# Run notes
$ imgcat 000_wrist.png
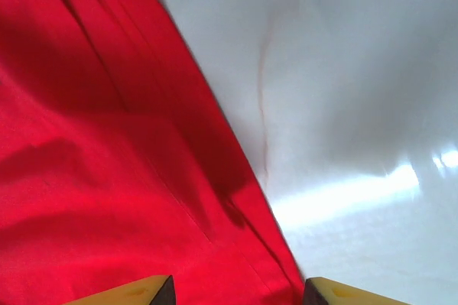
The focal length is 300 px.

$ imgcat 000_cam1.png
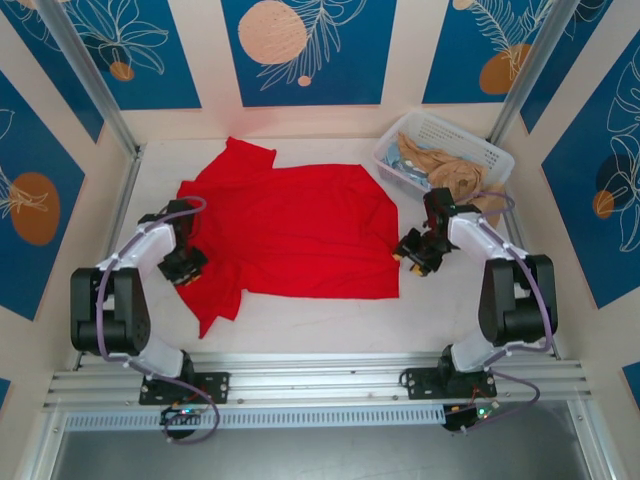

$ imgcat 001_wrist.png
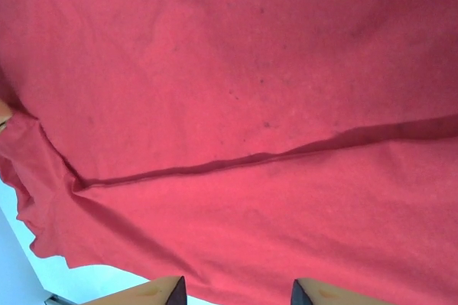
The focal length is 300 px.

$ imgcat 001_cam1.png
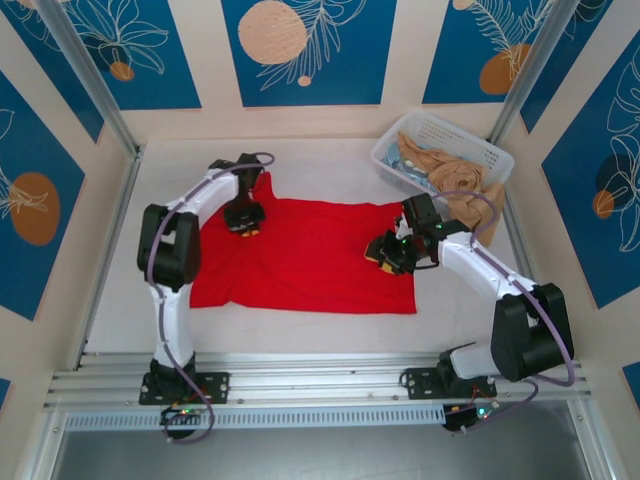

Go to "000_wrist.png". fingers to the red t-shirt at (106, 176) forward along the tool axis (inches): 3
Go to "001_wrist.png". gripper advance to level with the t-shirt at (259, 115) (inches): 4
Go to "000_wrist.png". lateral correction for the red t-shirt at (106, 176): left
